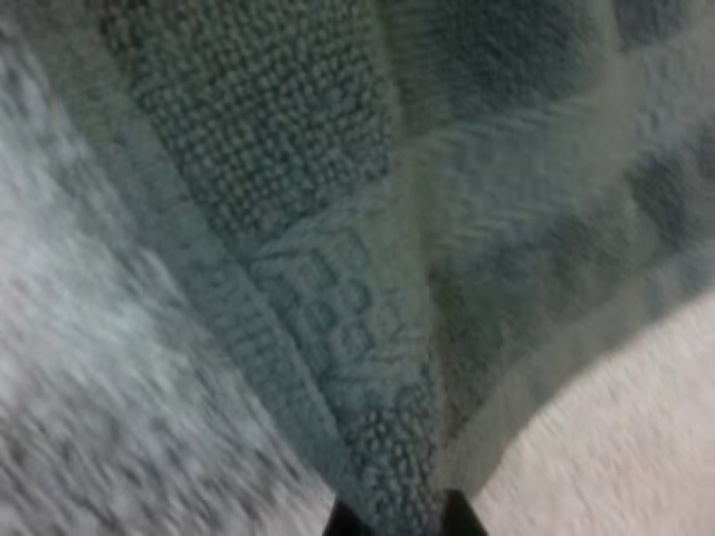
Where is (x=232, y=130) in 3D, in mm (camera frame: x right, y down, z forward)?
(-22, -24, 110)

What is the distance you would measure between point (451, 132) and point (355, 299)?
46 millimetres

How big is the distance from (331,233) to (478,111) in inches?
1.89

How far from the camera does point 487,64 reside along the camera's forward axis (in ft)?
0.461

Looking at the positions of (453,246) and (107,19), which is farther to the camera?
(453,246)

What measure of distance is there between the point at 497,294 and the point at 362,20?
6.8 cm

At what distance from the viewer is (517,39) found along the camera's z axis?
0.141 m

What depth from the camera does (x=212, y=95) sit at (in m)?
0.108

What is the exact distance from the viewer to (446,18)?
0.135 meters

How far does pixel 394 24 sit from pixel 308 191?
4.0 cm

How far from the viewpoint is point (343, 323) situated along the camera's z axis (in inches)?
4.55

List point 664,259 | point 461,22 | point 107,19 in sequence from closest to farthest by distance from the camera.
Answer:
1. point 107,19
2. point 461,22
3. point 664,259

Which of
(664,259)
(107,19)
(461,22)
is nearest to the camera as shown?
(107,19)

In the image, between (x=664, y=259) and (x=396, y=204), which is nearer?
(x=396, y=204)

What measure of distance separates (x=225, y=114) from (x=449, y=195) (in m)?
0.053

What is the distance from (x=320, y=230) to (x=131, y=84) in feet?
0.121

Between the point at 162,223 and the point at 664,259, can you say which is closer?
the point at 162,223

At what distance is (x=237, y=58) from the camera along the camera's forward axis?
0.109m

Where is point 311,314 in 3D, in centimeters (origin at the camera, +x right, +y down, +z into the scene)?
(-1.0, 0.6, 11.5)

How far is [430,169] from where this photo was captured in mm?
140

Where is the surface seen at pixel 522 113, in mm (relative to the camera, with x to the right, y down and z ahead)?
(32, -36, 146)

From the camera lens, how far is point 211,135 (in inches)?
4.29

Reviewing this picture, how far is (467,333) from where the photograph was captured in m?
0.151
